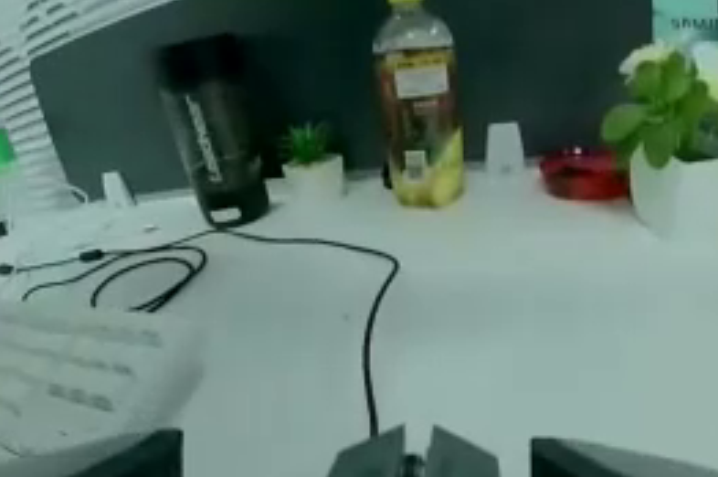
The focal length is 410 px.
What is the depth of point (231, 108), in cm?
37.6
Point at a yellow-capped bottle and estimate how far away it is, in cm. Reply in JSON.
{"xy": [417, 47], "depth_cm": 31.8}
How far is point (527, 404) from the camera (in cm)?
17.4
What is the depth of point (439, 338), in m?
0.225
